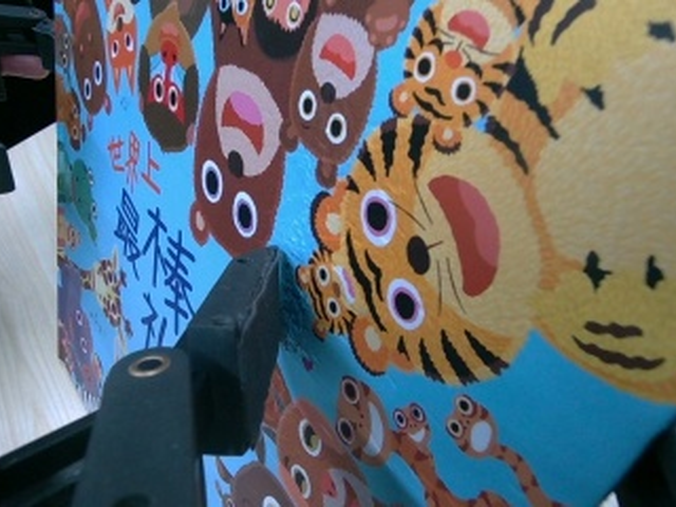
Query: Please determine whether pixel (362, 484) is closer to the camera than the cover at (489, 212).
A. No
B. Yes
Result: A. No
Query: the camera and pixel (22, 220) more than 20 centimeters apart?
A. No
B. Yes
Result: B. Yes
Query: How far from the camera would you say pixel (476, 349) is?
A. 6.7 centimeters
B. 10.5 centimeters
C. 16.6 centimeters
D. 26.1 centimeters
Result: A. 6.7 centimeters
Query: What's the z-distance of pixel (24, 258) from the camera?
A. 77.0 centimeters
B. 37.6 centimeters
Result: B. 37.6 centimeters
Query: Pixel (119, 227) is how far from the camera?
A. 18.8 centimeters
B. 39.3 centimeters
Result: A. 18.8 centimeters
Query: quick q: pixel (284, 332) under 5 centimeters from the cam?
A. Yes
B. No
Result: B. No
